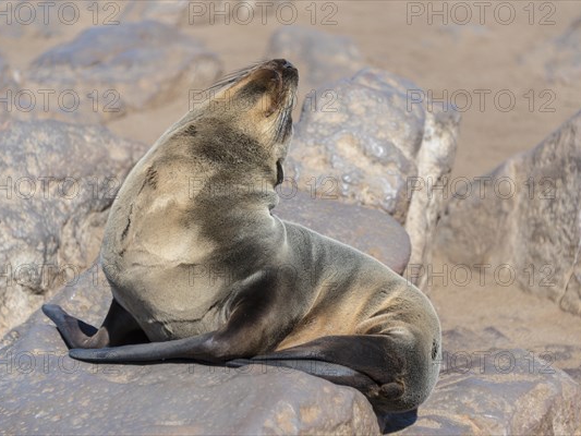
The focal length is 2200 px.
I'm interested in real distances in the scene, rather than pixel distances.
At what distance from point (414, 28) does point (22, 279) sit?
48.3 feet

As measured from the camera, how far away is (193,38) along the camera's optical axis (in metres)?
26.0

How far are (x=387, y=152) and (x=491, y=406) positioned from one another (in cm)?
519

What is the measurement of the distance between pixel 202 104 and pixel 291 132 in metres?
0.42

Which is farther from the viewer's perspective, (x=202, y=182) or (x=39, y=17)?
(x=39, y=17)

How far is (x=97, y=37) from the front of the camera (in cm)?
2408

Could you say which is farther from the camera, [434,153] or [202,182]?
[434,153]

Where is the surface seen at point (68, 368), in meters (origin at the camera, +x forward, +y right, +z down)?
(9.11, -0.92, 0.63)

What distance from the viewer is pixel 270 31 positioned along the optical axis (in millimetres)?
27063

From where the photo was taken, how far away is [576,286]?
15074mm

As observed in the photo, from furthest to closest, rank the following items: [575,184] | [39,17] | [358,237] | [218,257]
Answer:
[39,17]
[575,184]
[358,237]
[218,257]

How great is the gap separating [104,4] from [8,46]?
2499 millimetres

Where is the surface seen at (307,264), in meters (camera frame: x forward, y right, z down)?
(9.31, 0.07, 0.20)

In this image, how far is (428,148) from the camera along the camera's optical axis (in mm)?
15607

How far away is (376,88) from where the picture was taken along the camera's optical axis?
15655 millimetres

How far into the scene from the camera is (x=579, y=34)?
24.8m

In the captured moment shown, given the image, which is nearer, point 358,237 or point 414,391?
point 414,391

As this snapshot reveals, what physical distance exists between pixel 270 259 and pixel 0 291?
447cm

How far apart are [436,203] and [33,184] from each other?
3344 millimetres

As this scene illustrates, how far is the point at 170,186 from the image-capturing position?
29.2 ft

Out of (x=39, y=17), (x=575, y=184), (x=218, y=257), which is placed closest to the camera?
(x=218, y=257)

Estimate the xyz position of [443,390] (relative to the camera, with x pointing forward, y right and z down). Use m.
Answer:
(10.25, 0.71, 0.81)

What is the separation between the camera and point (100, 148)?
1449cm
